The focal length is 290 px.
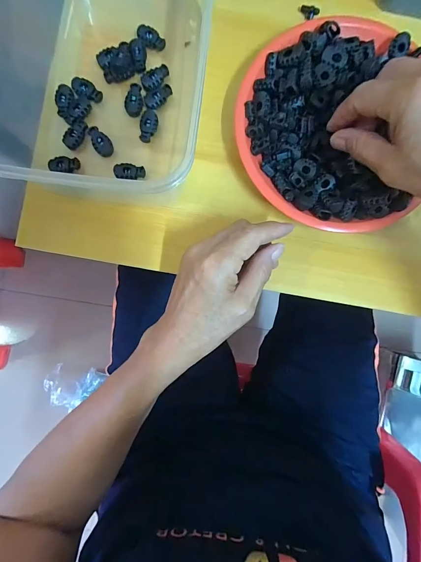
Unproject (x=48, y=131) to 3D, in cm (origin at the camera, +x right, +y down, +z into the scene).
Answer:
(-15.5, -14.3, 28.2)

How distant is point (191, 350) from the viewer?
23.9 cm

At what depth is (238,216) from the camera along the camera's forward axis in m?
0.295

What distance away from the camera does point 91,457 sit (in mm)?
249

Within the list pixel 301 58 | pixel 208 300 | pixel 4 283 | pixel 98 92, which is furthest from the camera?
pixel 4 283

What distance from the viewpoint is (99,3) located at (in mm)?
282

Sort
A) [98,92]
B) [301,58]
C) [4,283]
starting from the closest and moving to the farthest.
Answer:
[301,58], [98,92], [4,283]

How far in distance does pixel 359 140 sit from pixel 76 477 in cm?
35.5

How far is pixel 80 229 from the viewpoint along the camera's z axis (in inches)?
11.85

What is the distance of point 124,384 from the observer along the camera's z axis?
9.73 inches

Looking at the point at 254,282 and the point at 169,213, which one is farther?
the point at 169,213

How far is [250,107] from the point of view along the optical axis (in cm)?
26.5

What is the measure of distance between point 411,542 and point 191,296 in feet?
1.303

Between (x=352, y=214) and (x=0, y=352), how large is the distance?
88.6 centimetres

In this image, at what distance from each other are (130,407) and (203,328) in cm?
9.1

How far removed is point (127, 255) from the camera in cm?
30.4

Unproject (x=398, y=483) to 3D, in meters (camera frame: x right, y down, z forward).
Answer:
(0.237, 0.255, 0.370)

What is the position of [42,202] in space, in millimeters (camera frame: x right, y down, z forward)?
(-163, -75, 285)

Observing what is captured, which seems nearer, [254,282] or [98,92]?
[254,282]

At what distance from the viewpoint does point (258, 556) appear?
20.2 centimetres

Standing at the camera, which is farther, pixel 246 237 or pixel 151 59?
pixel 151 59

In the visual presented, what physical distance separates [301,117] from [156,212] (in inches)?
6.25

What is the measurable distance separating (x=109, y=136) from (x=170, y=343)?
0.208 m
